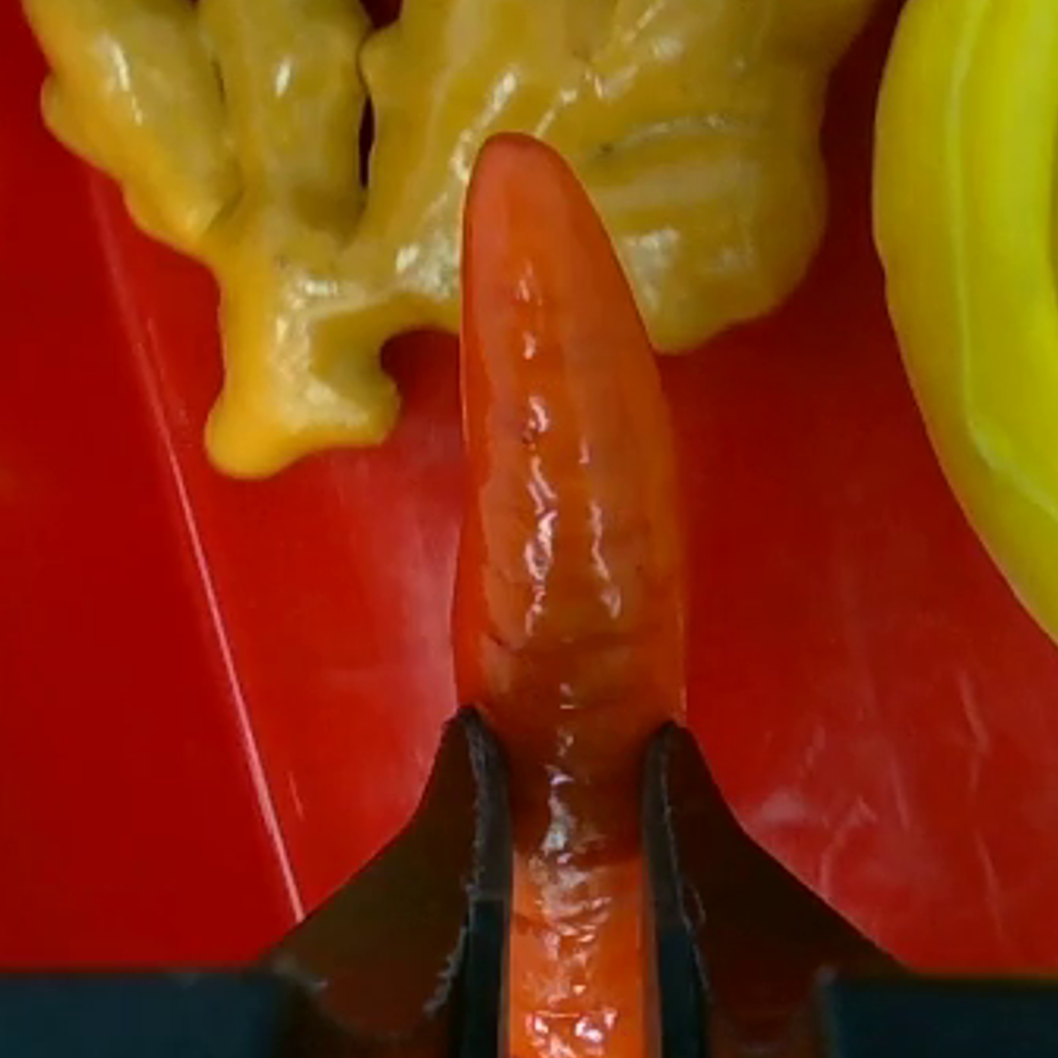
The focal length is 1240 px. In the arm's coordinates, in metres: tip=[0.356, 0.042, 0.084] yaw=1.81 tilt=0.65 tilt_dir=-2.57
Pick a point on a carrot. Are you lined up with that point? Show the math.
Carrot: at (568, 590)
Spot straight below the gripper: (583, 756)
Offset right in the picture ≈ 0.002 m
Offset up in the picture ≈ 0.025 m
Picture right, in the arm's axes = (cos(yaw), sin(yaw)) = (cos(1.81), sin(1.81)) = (-0.237, 0.972)
Picture up, in the arm's axes = (-sin(yaw), cos(yaw)) = (-0.972, -0.237)
Move = offset right × picture right + offset up × picture up = 0.002 × (-0.237, 0.972) + 0.025 × (-0.972, -0.237) = (-0.025, -0.004) m
Goal = tip + move = (0.356, 0.042) + (-0.025, -0.004) = (0.331, 0.038) m
Length of the move = √((-0.025)² + (-0.004)²) = 0.025 m
Lined up (within 0.02 m)? 0.025 ≥ 0.02, so no
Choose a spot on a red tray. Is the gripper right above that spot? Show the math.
Red tray: at (133, 694)
Spot straight below the gripper: (583, 756)
Offset right in the picture ≈ -0.093 m
Offset up in the picture ≈ -0.014 m, ignoring height (the point only appears above the landing spot because of the viewpoint)
Picture right, in the arm's axes = (cos(yaw), sin(yaw)) = (cos(1.81), sin(1.81)) = (-0.237, 0.972)
Picture up, in the arm's axes = (-sin(yaw), cos(yaw)) = (-0.972, -0.237)
Move = offset right × picture right + offset up × picture up = -0.093 × (-0.237, 0.972) + (-0.014) × (-0.972, -0.237) = (0.036, -0.087) m
Goal = tip + move = (0.356, 0.042) + (0.036, -0.087) = (0.392, -0.045) m
Length of the move = √(0.036² + (-0.087)²) = 0.094 m
Lined up (within 0.02 m)? 0.094 ≥ 0.02, so no
